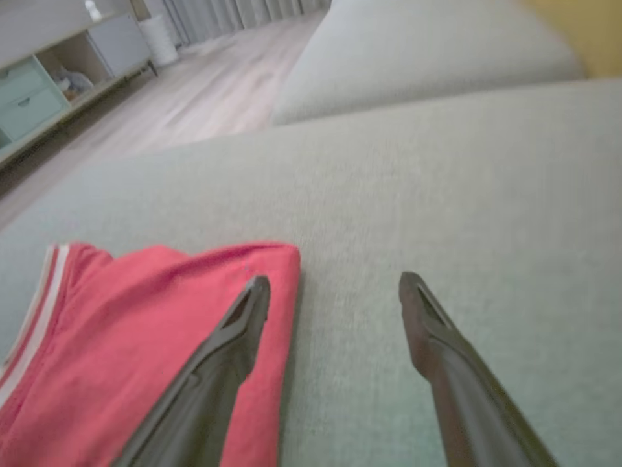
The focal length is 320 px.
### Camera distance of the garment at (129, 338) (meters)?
Approx. 0.201 metres

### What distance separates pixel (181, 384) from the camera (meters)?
Approx. 0.071 metres

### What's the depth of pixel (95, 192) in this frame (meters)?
Approx. 0.461 metres

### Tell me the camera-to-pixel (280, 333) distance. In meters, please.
Approx. 0.184 metres

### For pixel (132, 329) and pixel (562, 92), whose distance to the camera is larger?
Pixel (562, 92)

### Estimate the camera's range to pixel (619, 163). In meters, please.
Approx. 0.229 metres

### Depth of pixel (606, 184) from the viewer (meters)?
Approx. 0.216 metres

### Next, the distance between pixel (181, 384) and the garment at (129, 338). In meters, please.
Approx. 0.158 metres

